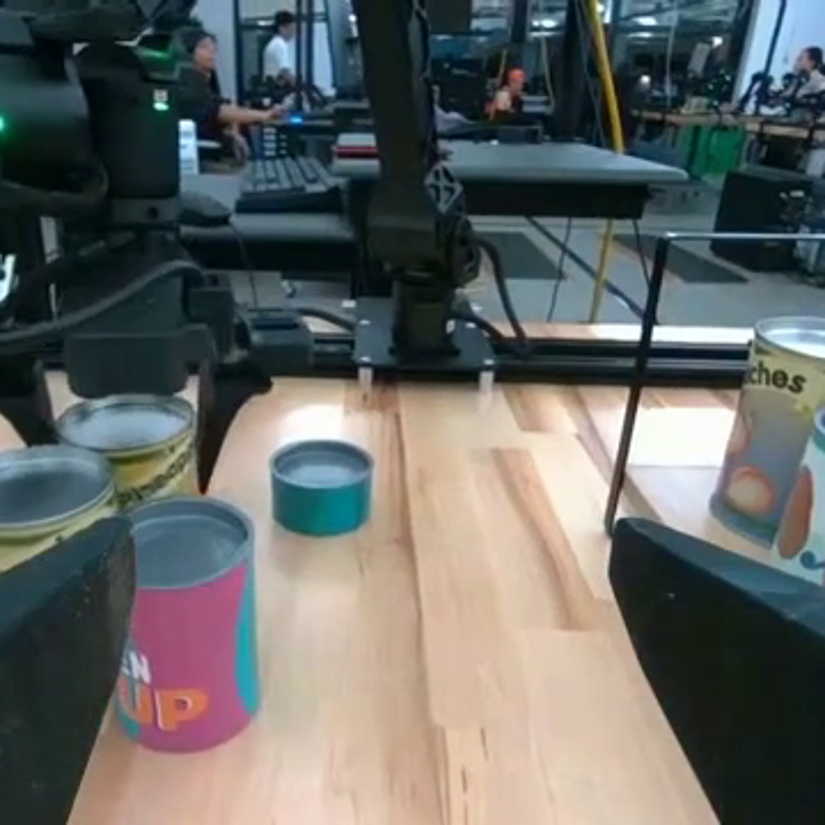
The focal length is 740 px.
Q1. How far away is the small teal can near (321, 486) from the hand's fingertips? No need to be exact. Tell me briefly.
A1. My estimate: 33cm.

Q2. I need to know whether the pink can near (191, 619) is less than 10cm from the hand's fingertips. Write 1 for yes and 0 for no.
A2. 0

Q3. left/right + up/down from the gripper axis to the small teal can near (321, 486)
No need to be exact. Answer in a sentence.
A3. Move the gripper 1cm to the left and 14cm down.

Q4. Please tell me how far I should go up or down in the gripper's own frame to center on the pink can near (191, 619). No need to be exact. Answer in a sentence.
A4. For the arm to point straight at the pink can near (191, 619), its up/down shift in the end effector's frame is 11cm down.

